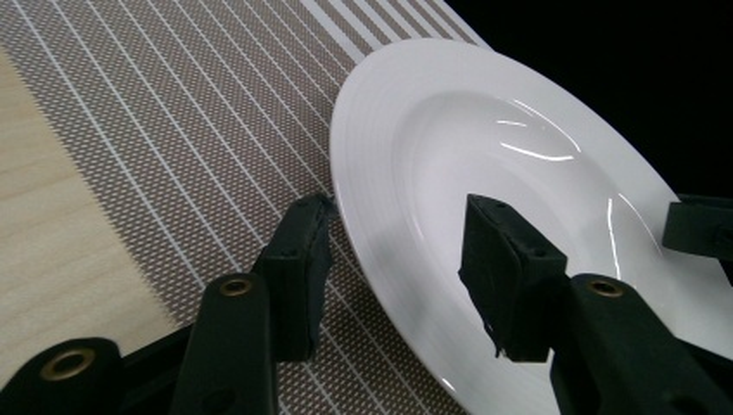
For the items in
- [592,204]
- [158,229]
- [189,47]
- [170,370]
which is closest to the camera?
[170,370]

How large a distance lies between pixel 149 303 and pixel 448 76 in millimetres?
173

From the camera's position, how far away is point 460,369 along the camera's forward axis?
4.38 inches

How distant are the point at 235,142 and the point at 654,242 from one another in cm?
21.8

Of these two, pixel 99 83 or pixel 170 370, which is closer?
pixel 170 370

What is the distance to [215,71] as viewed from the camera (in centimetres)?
17.5

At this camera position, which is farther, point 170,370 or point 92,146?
point 92,146

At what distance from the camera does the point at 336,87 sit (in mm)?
203

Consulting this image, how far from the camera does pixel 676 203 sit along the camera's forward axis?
0.602ft

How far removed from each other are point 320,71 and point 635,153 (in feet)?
0.633

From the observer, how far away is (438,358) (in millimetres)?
109

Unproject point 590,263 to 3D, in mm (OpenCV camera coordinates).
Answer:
(120, 30, 198)

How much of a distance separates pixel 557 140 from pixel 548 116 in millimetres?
15

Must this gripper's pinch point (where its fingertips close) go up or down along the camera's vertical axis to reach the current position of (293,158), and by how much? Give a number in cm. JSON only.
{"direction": "up", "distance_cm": 2.8}

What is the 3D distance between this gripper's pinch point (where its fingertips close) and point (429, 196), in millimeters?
72

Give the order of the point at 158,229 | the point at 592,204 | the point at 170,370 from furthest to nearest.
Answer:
the point at 592,204, the point at 158,229, the point at 170,370

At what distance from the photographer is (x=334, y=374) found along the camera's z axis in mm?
126

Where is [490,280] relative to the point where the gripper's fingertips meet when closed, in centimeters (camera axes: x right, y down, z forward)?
(1.7, 0.9, -3.1)

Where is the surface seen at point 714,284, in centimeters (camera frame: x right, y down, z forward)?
(17.8, 4.0, 18.9)

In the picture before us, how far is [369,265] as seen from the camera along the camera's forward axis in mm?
116

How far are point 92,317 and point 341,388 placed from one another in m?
0.079

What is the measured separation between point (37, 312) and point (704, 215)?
26.3 centimetres

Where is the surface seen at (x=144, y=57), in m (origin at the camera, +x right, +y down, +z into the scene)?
(-0.096, -0.065, 0.163)

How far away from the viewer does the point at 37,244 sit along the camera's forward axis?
0.111m

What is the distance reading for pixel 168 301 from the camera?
11.7cm

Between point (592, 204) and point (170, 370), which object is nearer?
point (170, 370)

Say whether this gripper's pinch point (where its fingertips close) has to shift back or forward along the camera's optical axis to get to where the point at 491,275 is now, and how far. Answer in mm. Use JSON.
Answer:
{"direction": "back", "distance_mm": 32}
